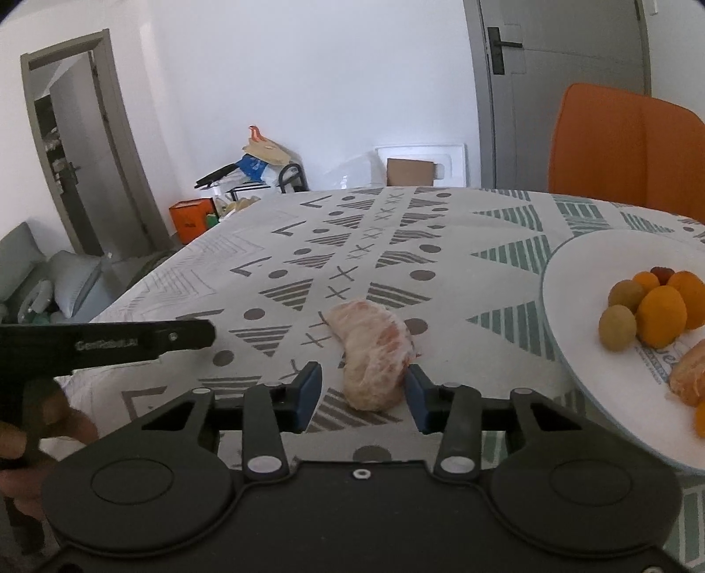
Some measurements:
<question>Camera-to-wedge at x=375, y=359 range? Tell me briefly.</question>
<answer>Depth: 6.7 inches.</answer>
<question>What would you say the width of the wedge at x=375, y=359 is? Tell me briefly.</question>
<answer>Roughly 1.6 inches.</answer>
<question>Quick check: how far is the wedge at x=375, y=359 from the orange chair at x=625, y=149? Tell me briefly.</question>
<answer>Close to 25.9 inches.</answer>
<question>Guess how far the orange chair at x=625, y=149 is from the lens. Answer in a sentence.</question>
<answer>Its depth is about 17.5 inches.</answer>
